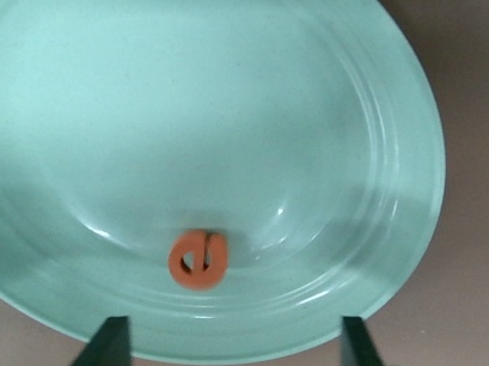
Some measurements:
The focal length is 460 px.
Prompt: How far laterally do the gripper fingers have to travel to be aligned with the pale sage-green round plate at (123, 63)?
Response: Maybe 4 cm left.

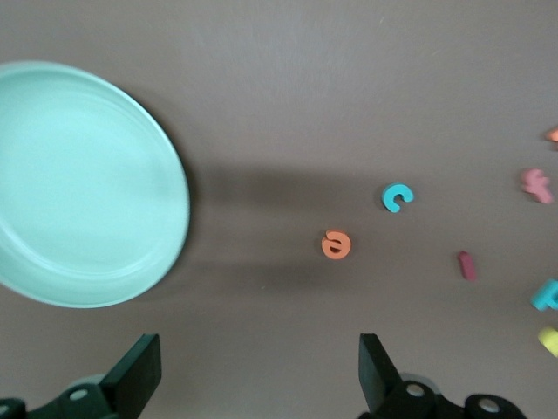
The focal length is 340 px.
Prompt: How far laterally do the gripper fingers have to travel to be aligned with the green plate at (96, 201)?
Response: Maybe 15 cm left.

